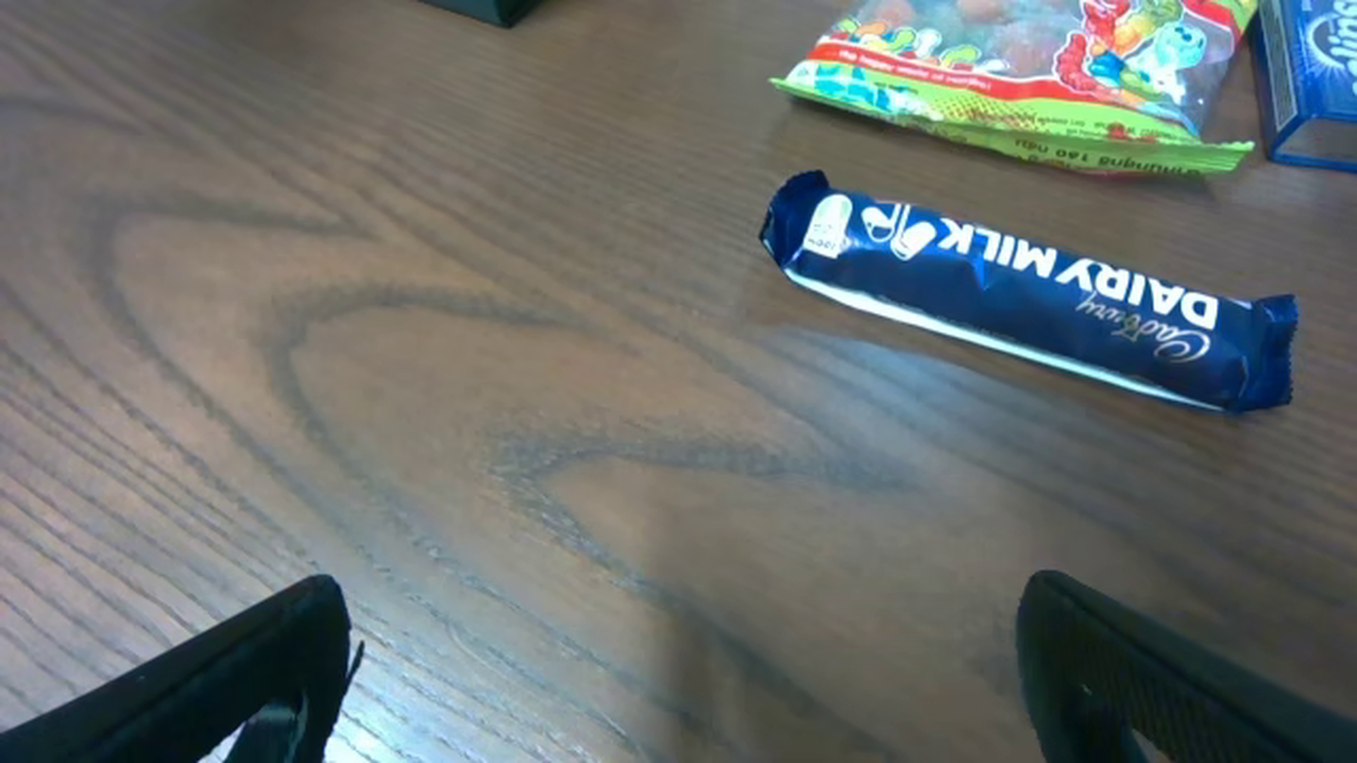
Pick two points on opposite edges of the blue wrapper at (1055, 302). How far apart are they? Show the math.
Real size ≈ 14.3 cm
Edge pixels: (763, 225), (1290, 364)
Size in pixels = √((1290 − 763)² + (364 − 225)²) = 545 px
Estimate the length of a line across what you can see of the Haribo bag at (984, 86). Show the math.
Real size ≈ 14.6 cm
Edge pixels: (779, 86), (1218, 86)
Size in pixels = 1218 − 779 = 439 px
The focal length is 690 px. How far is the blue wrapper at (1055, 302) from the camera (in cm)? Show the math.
Distance = focal length × real size ÷ size in pixels = 690 × 14.3 ÷ 545 = 18.1 cm
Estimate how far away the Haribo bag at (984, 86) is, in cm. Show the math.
Distance = focal length × real size ÷ size in pixels = 690 × 14.6 ÷ 439 = 22.9 cm
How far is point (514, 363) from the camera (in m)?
0.212
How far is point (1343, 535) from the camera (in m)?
0.175
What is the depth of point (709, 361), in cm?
20.8
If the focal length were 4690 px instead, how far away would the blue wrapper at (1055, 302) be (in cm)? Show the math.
Distance = focal length × real size ÷ size in pixels = 4690 × 14.3 ÷ 545 = 123.1 cm
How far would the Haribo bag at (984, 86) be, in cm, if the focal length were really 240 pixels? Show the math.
Distance = focal length × real size ÷ size in pixels = 240 × 14.6 ÷ 439 = 8.0 cm
